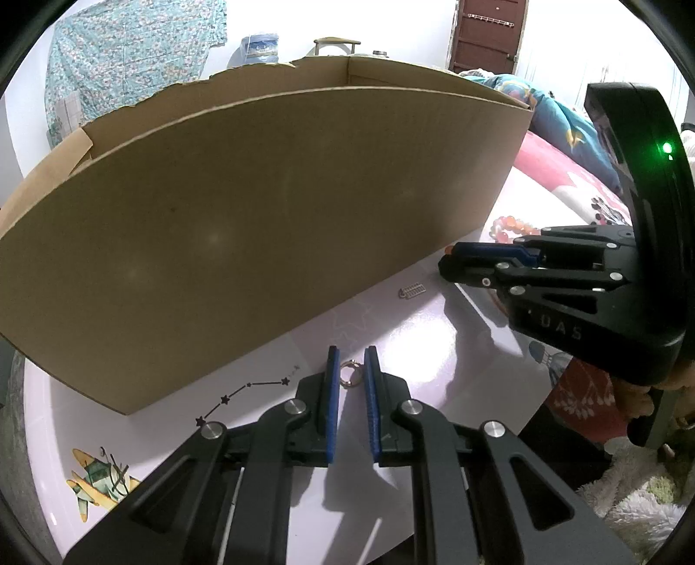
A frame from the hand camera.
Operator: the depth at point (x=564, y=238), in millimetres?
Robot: 117
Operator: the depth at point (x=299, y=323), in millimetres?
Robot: 135
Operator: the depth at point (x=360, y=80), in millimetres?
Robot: 223
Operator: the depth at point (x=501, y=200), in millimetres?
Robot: 223
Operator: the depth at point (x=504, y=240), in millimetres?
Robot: 188
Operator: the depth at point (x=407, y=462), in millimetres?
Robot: 64
